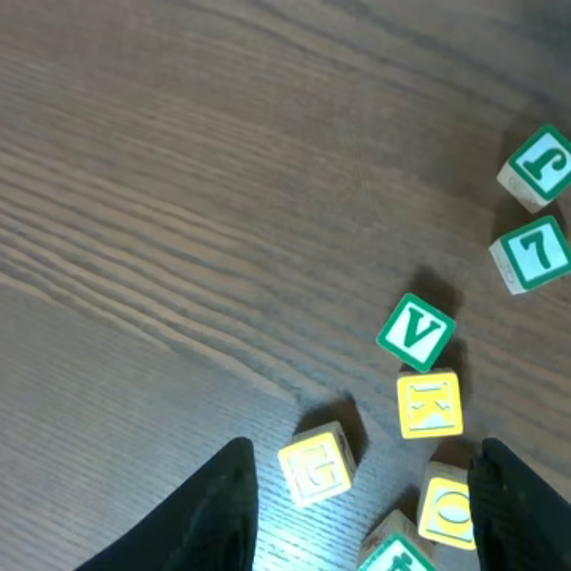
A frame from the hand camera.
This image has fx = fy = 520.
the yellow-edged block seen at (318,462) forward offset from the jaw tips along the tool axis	12 centimeters
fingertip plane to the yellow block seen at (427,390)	14 centimeters
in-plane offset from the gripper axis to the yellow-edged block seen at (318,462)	left: 2 centimeters; down: 12 centimeters
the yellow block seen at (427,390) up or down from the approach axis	down
